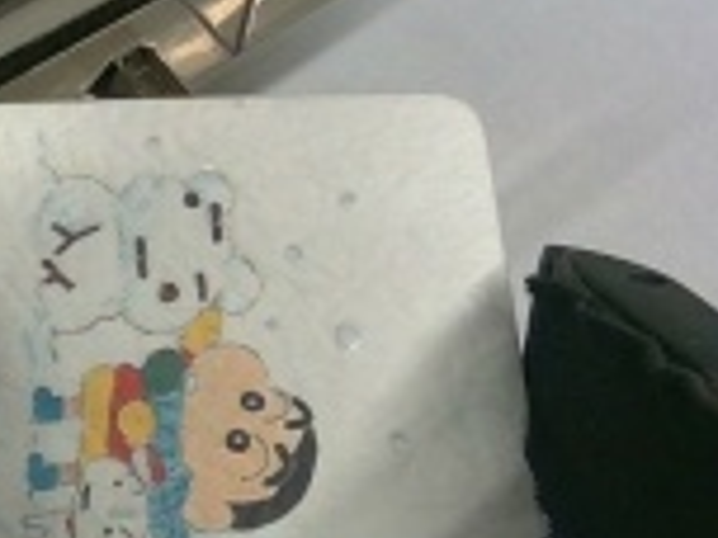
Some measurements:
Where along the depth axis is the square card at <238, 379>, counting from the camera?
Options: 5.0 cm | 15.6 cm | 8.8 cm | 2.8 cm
8.8 cm

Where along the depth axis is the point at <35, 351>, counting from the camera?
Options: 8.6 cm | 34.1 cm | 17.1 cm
8.6 cm

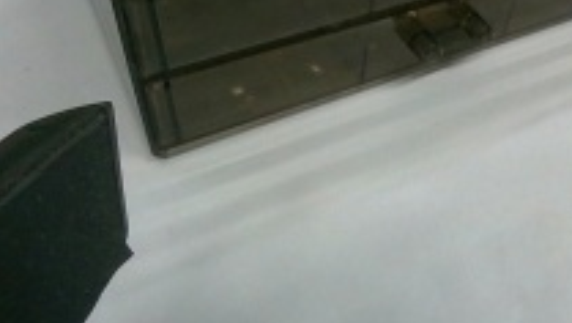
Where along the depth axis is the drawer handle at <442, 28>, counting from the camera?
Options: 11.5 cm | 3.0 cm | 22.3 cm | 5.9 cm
22.3 cm

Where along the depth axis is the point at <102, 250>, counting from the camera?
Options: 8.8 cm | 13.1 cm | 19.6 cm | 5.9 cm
8.8 cm

